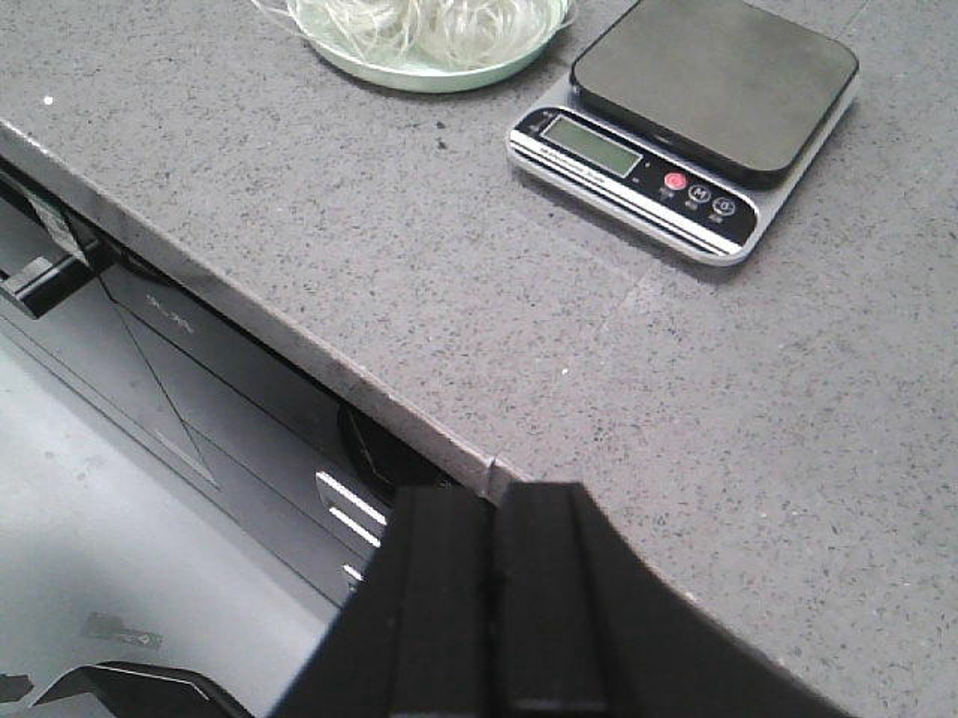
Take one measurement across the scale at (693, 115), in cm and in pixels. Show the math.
Actual size ≈ 14.1 cm
Edge pixels: (582, 54), (803, 171)
Apparent size = √((803 - 582)² + (171 - 54)²) = 250 px
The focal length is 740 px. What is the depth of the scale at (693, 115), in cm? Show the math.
Depth = focal length · actual size / apparent size = 740 · 14.1 / 250 = 41.7 cm
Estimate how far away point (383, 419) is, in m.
0.358
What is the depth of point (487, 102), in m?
0.458
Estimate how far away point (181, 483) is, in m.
1.193
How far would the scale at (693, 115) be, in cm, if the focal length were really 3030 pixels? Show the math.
Depth = focal length · actual size / apparent size = 3030 · 14.1 / 250 = 170.9 cm
